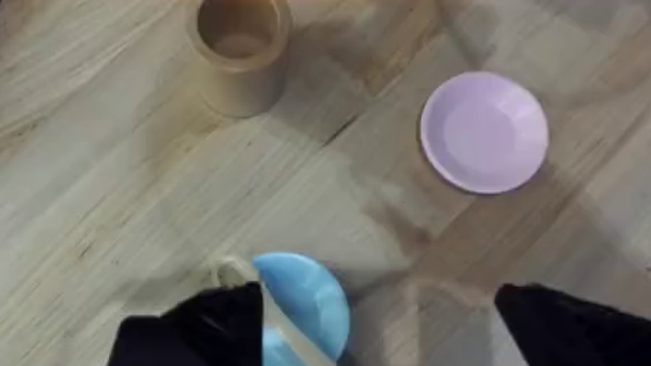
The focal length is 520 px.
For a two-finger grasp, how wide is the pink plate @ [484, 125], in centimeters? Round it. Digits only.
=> 8
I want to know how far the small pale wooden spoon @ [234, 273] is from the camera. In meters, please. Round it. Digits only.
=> 0.30
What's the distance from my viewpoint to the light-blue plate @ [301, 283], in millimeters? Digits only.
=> 306
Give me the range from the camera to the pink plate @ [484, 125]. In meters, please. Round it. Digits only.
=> 0.33
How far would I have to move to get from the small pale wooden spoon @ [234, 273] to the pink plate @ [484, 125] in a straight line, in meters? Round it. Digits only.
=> 0.19
